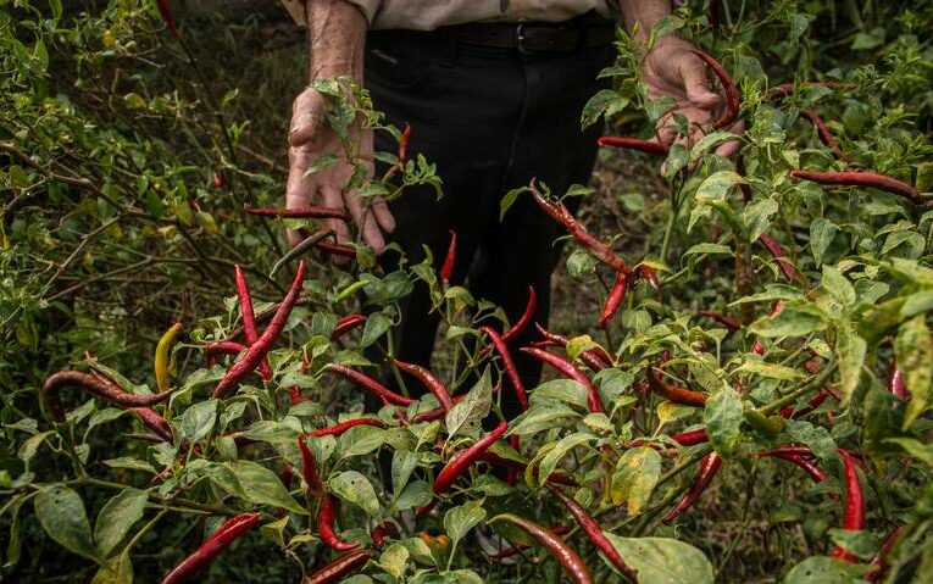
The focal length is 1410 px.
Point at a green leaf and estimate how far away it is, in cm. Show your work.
Position in the image: (65, 519)
Edge pixels: (43, 487), (95, 561)
Size in the image = sqrt((95 - 43)**2 + (561 - 487)**2) = 90 px
Real size ~ 8.5 cm
Depth = focal length * real size / size in the image = 1410 * 8.5 / 90 = 133.2 cm
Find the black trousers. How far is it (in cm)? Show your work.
Position in the image: (482, 166)
Edge pixels: (482, 49), (507, 415)
Size in the image = sqrt((507 - 482)**2 + (415 - 49)**2) = 367 px
Real size ~ 60.7 cm
Depth = focal length * real size / size in the image = 1410 * 60.7 / 367 = 233.2 cm
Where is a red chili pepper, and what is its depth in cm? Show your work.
Position in the image: (264, 339)
Edge pixels: (222, 396), (304, 262)
Size in the image = sqrt((304 - 222)**2 + (396 - 262)**2) = 157 px
Real size ~ 16.8 cm
Depth = focal length * real size / size in the image = 1410 * 16.8 / 157 = 150.9 cm
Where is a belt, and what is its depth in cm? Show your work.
Position in the image: (533, 34)
Edge pixels: (433, 34), (614, 34)
Size in the image = 614 - 433 = 181 px
Real size ~ 28.8 cm
Depth = focal length * real size / size in the image = 1410 * 28.8 / 181 = 224.4 cm
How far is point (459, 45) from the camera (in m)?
2.229
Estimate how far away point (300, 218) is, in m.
1.813
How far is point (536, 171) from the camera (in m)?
2.371
